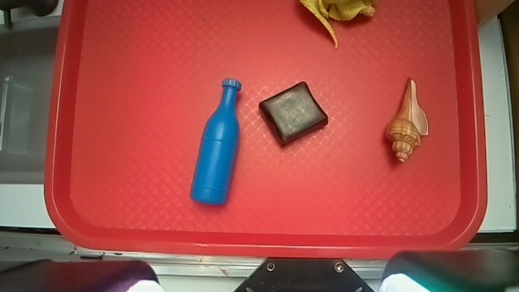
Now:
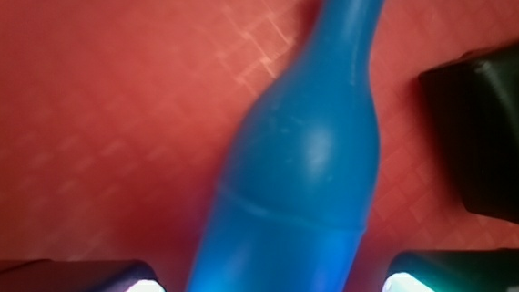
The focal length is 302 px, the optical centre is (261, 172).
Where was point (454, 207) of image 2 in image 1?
[281, 148]
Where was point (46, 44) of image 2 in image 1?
[159, 111]
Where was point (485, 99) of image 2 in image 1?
[266, 111]
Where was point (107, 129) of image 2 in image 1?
[175, 131]
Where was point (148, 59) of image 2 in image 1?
[185, 113]
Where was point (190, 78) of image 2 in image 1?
[196, 117]
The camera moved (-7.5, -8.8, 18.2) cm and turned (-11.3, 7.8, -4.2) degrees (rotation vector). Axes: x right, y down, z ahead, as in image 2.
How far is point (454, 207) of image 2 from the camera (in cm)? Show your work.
Match in image 1: (281, 148)
Lens distortion: too large to triangulate
Depth by eye ~ 8.9 cm
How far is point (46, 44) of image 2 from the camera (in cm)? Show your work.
Match in image 1: (159, 111)
Lens distortion: too large to triangulate
Depth by eye ~ 7.0 cm
